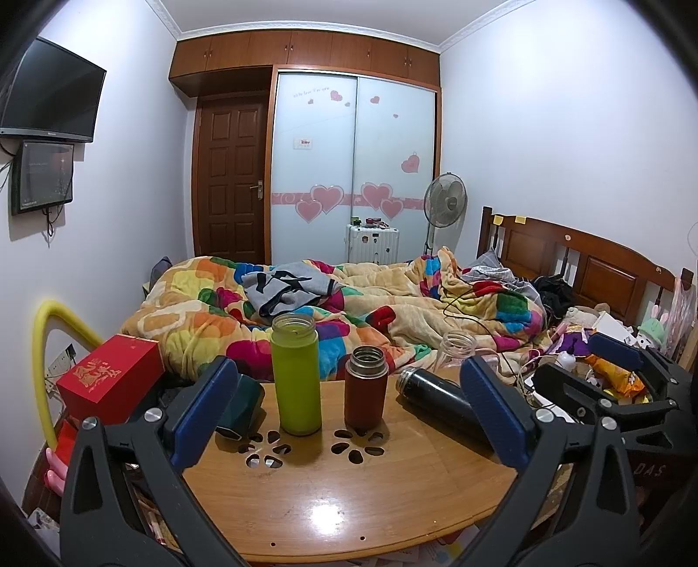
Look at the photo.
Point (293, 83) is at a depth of 1.82 meters.
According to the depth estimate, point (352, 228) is 1.95 meters from the camera.
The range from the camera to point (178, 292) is 0.87 meters.
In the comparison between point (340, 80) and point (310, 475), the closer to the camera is point (310, 475).
